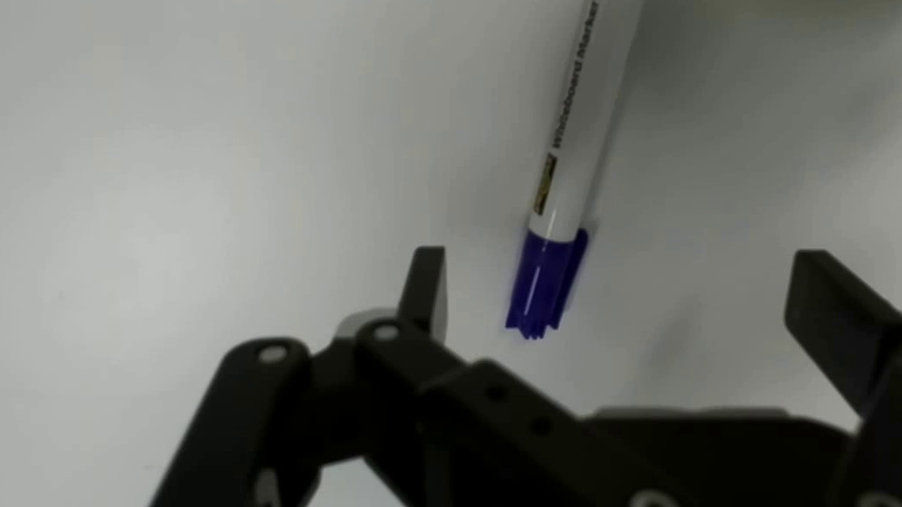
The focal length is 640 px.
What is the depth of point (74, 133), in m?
0.204
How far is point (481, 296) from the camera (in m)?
0.226
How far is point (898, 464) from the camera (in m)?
0.076
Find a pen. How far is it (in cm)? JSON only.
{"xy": [592, 83], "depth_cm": 18.5}
